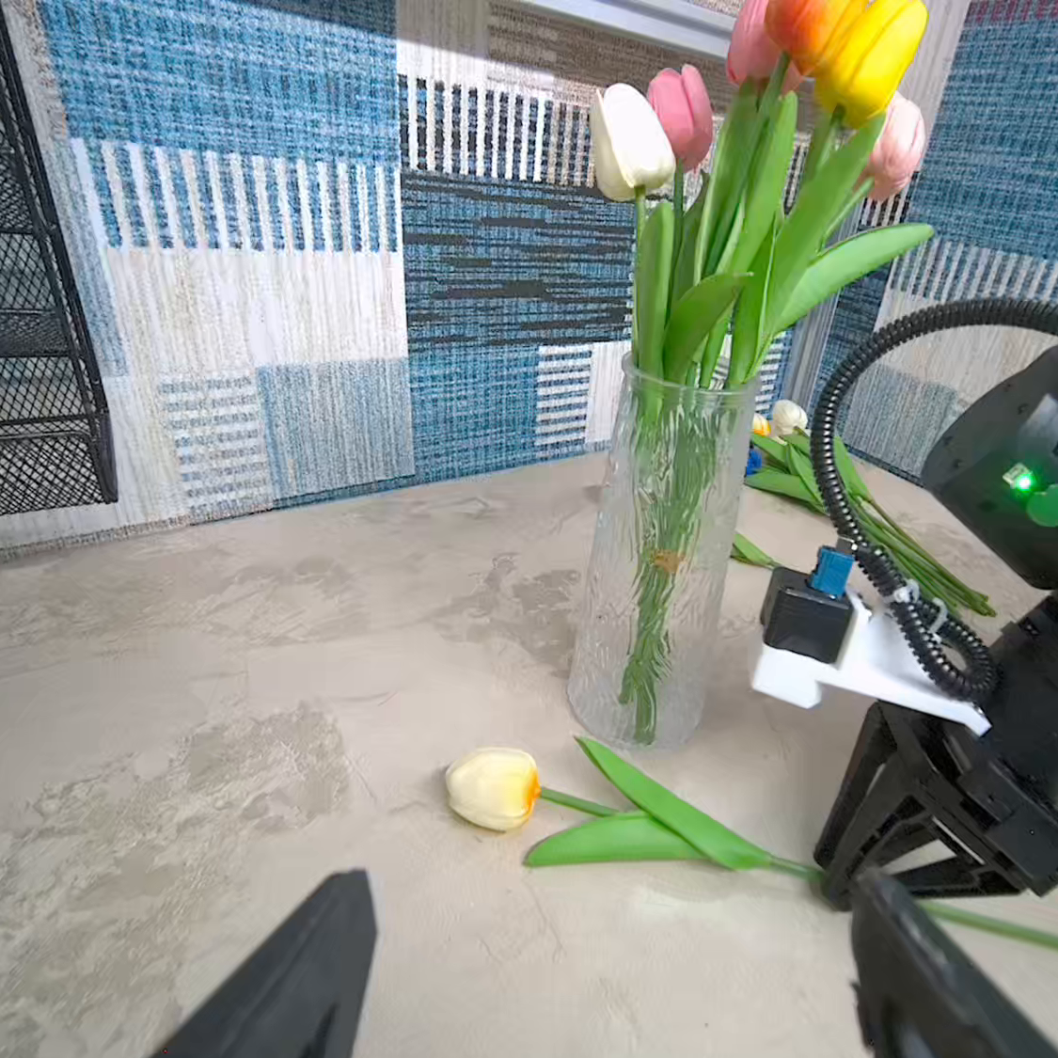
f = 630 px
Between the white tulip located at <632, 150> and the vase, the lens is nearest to the white tulip.
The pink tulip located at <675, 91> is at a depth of 11.3 inches.
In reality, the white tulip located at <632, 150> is 1.2 inches wide.
